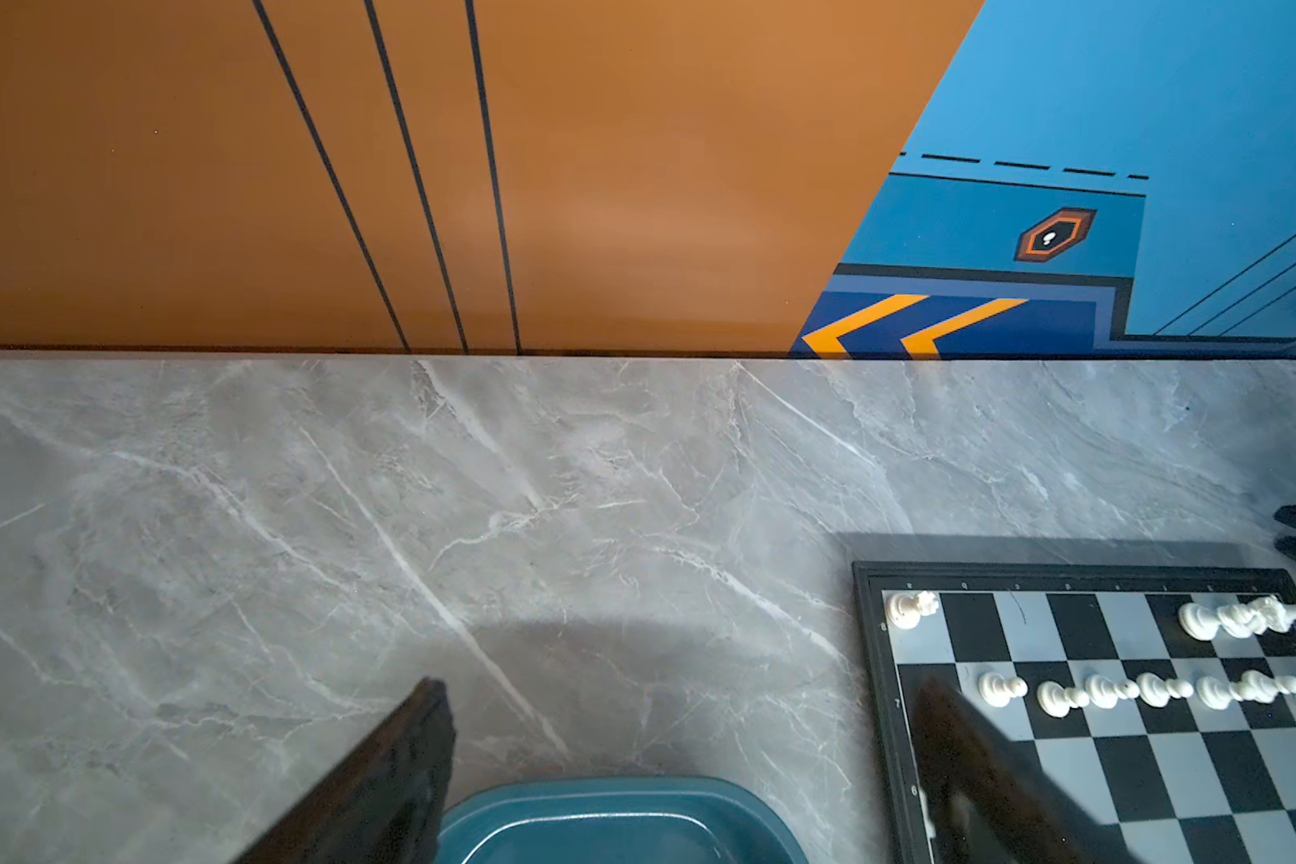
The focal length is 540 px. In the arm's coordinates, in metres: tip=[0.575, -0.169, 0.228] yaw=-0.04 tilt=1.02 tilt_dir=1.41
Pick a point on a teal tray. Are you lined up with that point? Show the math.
Teal tray: at (649, 834)
Spot straight below the gripper: (601, 740)
Error right in the picture ≈ 0.024 m
Error up in the picture ≈ -0.035 m
Picture right, in the arm's axes = (cos(yaw), sin(yaw)) = (cos(-0.04), sin(-0.04)) = (0.999, -0.040)
Picture up, in the arm's axes = (-sin(yaw), cos(yaw)) = (0.040, 0.999)
Move = error right × picture right + error up × picture up = 0.024 × (0.999, -0.040) + (-0.035) × (0.040, 0.999) = (0.023, -0.036) m
Goal = tip + move = (0.575, -0.169) + (0.023, -0.036) = (0.598, -0.205) m
Distance to move = √(0.023² + (-0.036)²) = 0.043 m
Lined up (within 0.02 m)? 0.043 ≥ 0.02, so no
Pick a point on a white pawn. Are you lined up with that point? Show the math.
White pawn: at (1000, 687)
Spot straight below the gripper: (601, 740)
Error right in the picture ≈ 0.211 m
Error up in the picture ≈ 0.021 m
Picture right, in the arm's axes = (cos(yaw), sin(yaw)) = (cos(-0.04), sin(-0.04)) = (0.999, -0.040)
Picture up, in the arm's axes = (-sin(yaw), cos(yaw)) = (0.040, 0.999)
Move = error right × picture right + error up × picture up = 0.211 × (0.999, -0.040) + 0.021 × (0.040, 0.999) = (0.212, 0.013) m
Goal = tip + move = (0.575, -0.169) + (0.212, 0.013) = (0.787, -0.156) m
Distance to move = √(0.212² + 0.013²) = 0.212 m
Lined up (within 0.02 m)? 0.212 ≥ 0.02, so no
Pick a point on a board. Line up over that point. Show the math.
Board: at (1256, 798)
Spot straight below the gripper: (601, 740)
Error right in the picture ≈ 0.355 m
Error up in the picture ≈ -0.028 m
Picture right, in the arm's axes = (cos(yaw), sin(yaw)) = (cos(-0.04), sin(-0.04)) = (0.999, -0.040)
Picture up, in the arm's axes = (-sin(yaw), cos(yaw)) = (0.040, 0.999)
Move = error right × picture right + error up × picture up = 0.355 × (0.999, -0.040) + (-0.028) × (0.040, 0.999) = (0.354, -0.042) m
Goal = tip + move = (0.575, -0.169) + (0.354, -0.042) = (0.929, -0.211) m
Distance to move = √(0.354² + (-0.042)²) = 0.356 m
Lined up already (within 0.02 m)? 0.356 ≥ 0.02, so no
